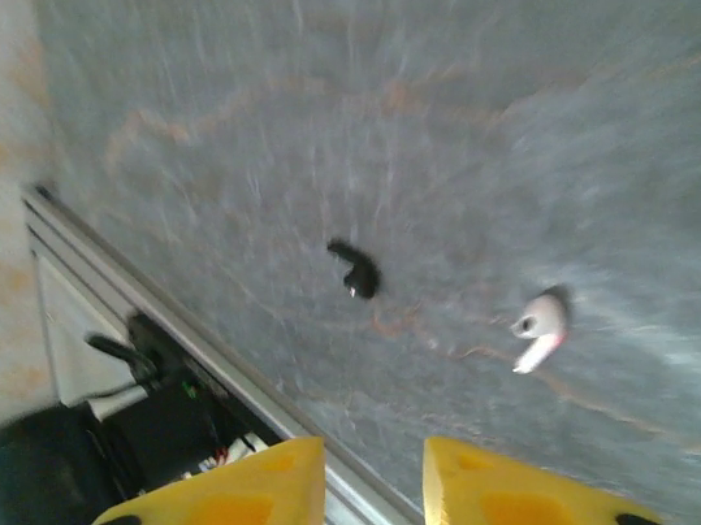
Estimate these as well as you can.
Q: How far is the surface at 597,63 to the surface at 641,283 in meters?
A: 0.067
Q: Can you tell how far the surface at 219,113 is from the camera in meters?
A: 0.269
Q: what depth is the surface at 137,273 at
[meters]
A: 0.397
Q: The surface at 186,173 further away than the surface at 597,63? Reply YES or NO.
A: YES
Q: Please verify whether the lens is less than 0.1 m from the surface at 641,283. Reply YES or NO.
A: NO
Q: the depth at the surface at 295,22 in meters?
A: 0.217
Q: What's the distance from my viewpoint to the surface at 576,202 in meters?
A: 0.158
